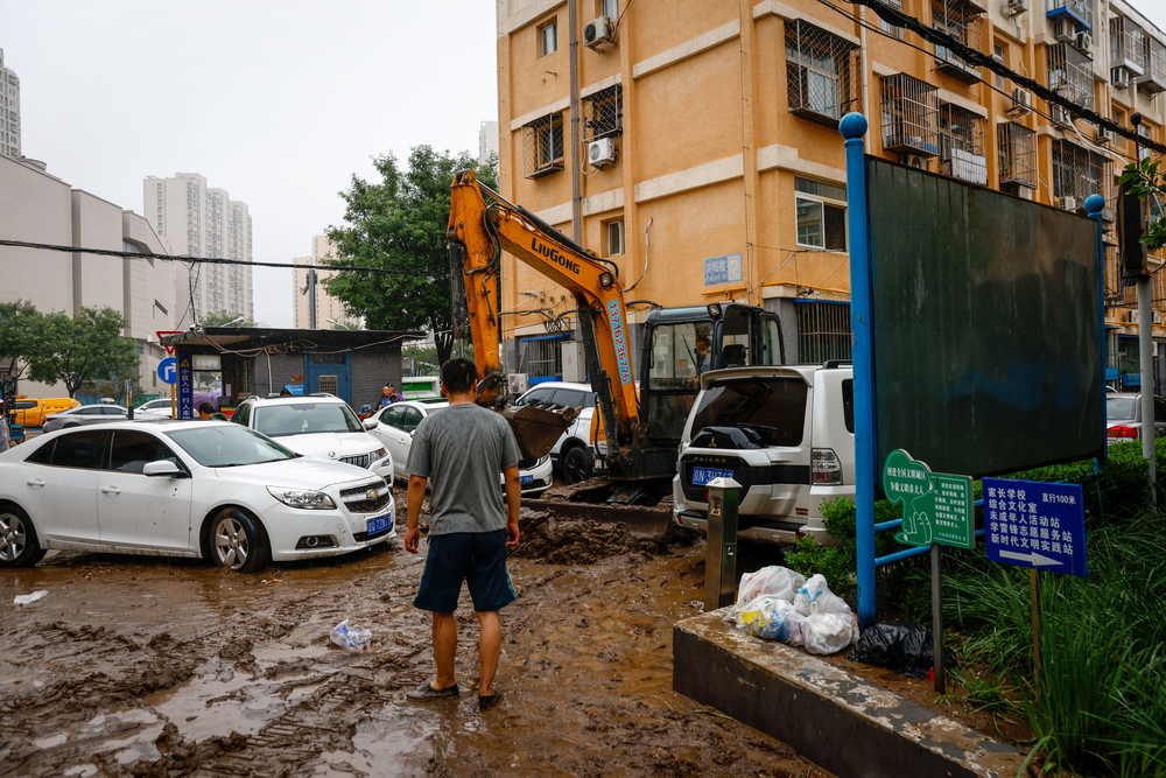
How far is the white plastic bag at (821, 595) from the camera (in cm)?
414.5
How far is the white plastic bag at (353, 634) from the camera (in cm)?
539.5
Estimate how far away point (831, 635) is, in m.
3.91
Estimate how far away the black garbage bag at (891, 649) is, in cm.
371.7
